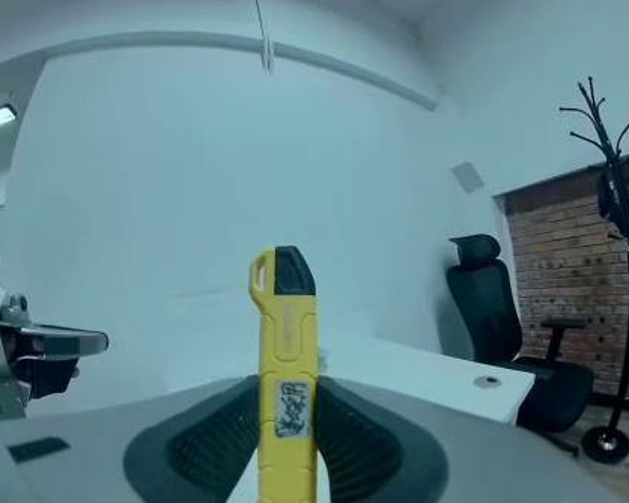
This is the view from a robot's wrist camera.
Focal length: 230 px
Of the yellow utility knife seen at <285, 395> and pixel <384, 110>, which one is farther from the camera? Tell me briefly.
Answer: It would be pixel <384, 110>.
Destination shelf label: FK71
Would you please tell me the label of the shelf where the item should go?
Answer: The item should go to the shelf labelled FK71.
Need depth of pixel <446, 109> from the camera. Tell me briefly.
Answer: Roughly 1524 millimeters from the viewpoint.
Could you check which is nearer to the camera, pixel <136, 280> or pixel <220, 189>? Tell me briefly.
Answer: Pixel <136, 280> is in front.
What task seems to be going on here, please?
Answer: Holding up an object with a gripper.
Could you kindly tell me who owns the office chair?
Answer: Sorry, I can't tell from the photo.
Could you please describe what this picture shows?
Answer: A gripper's dark ribbed fingers are around a yellow and black tool with a label on it, in a white-walled room with a white desk, a black office chair, a coat stand and a brick wall section.
